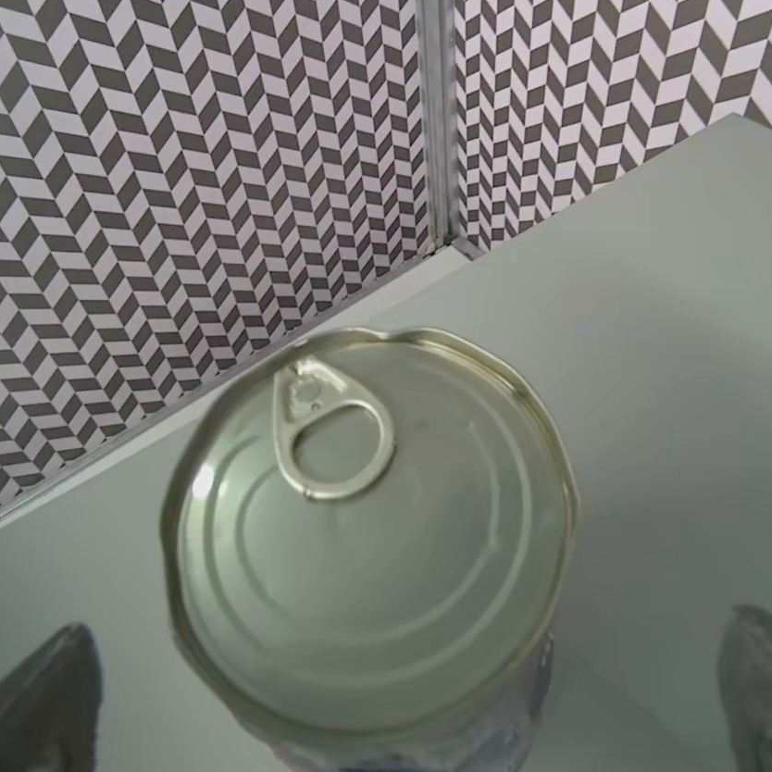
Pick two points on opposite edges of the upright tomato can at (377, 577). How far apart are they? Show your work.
Real span ~ 7.0 cm
Edge pixels: (162, 542), (555, 606)
Apparent span = sqrt((555 - 162)**2 + (606 - 542)**2) = 398 px
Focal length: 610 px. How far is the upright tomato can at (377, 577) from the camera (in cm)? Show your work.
Distance = focal length * real span / apparent span = 610 * 7.0 / 398 = 10.7 cm
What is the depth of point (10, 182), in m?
0.550
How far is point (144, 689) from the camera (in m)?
0.194
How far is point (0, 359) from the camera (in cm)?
62.9
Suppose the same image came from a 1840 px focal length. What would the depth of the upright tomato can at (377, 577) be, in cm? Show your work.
Distance = focal length * real span / apparent span = 1840 * 7.0 / 398 = 32.4 cm
